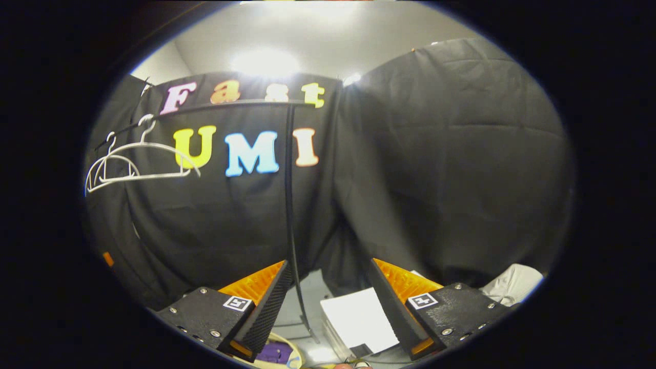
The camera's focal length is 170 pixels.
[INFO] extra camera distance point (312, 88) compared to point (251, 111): 18 cm.
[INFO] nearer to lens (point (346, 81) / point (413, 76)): Point (413, 76).
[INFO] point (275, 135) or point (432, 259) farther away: Point (275, 135).
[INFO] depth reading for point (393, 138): 77 cm.
